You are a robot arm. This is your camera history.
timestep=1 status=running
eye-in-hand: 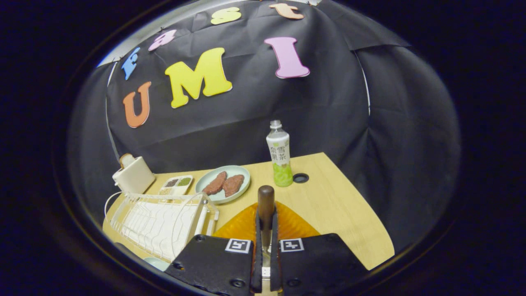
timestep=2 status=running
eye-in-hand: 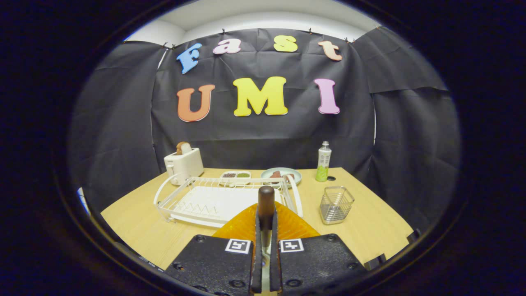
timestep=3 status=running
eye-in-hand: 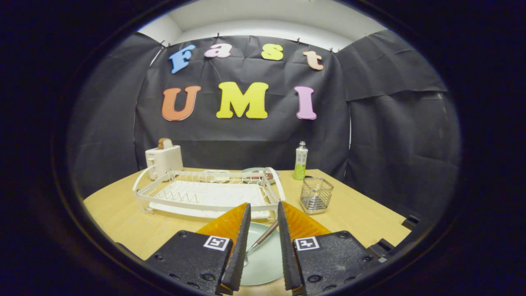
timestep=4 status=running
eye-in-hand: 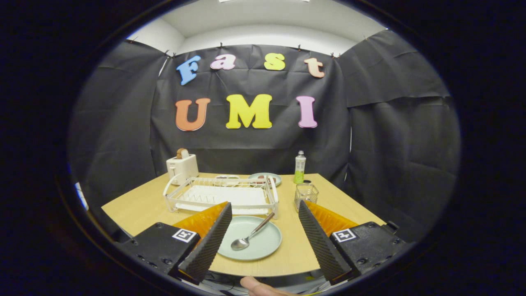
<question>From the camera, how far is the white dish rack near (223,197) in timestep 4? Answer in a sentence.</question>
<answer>It's 52.1 centimetres away.</answer>
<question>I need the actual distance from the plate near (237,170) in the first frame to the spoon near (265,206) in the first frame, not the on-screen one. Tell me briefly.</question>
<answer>Roughly 40.5 centimetres in a straight line.</answer>
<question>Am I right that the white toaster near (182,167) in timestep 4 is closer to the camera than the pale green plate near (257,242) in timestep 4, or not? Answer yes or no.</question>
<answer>No</answer>
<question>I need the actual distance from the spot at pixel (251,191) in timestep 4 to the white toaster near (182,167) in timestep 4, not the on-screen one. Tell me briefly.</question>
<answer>About 39.7 centimetres.</answer>
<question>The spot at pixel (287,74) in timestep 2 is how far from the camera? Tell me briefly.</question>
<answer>About 73.2 centimetres.</answer>
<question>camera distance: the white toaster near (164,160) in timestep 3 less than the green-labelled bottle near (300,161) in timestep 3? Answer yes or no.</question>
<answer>Yes</answer>
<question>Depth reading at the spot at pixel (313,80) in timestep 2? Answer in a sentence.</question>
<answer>I'd say 73.0 centimetres.</answer>
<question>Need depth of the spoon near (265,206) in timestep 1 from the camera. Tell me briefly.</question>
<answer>10.8 centimetres or so.</answer>
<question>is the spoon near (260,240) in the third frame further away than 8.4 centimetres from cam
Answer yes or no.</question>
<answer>Yes</answer>
